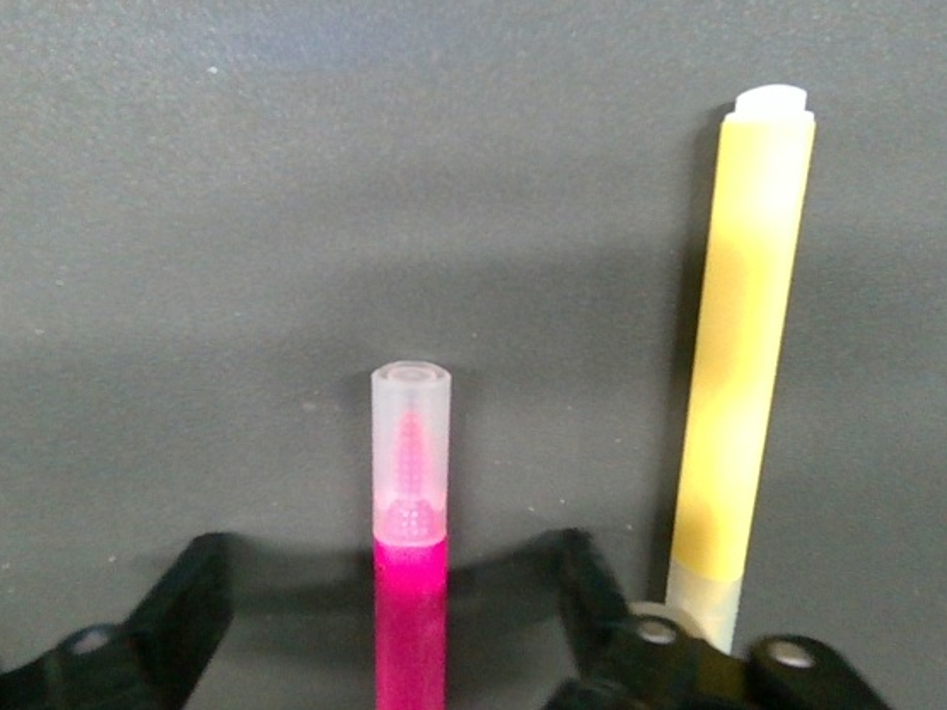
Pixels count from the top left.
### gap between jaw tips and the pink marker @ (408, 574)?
3.1 centimeters

